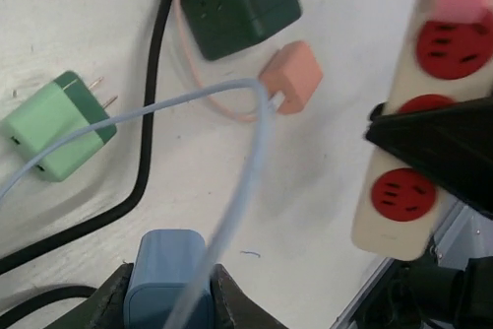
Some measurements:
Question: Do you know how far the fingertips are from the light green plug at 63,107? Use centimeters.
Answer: About 10.1 centimetres.

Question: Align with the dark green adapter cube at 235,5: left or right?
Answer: Right.

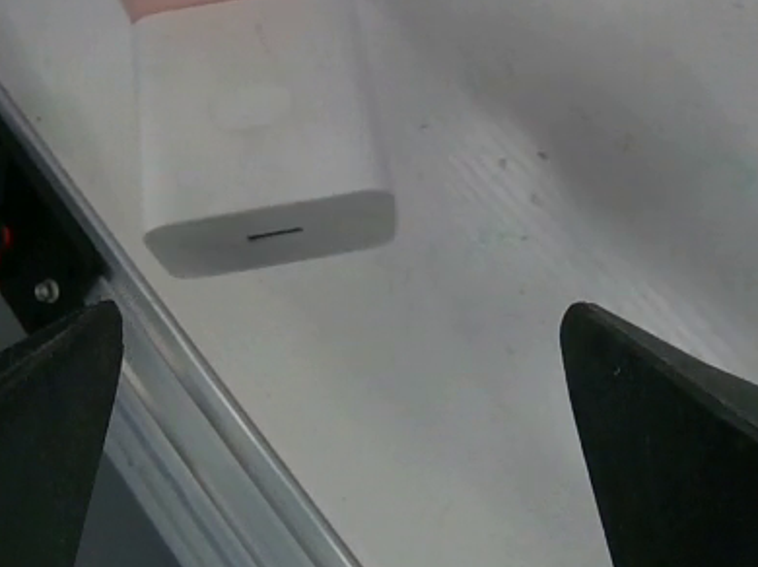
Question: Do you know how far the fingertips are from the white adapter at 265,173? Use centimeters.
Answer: About 3.3 centimetres.

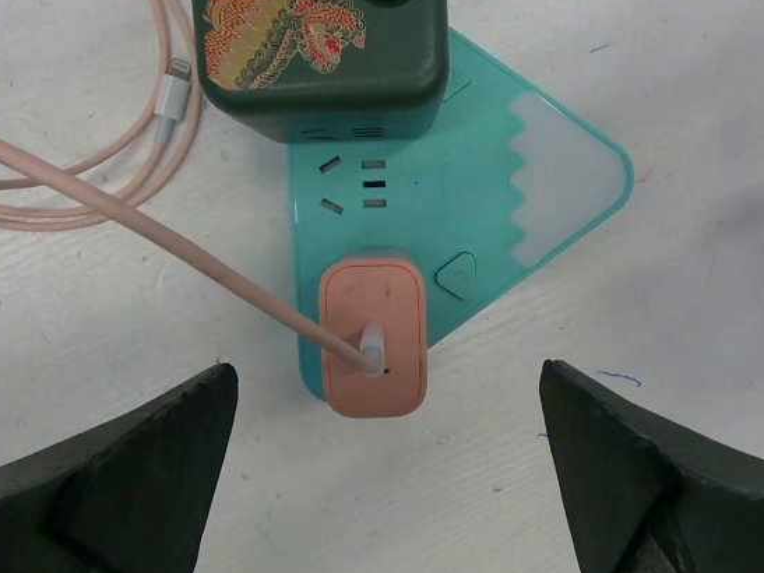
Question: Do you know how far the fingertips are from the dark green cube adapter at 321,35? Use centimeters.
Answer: About 8.4 centimetres.

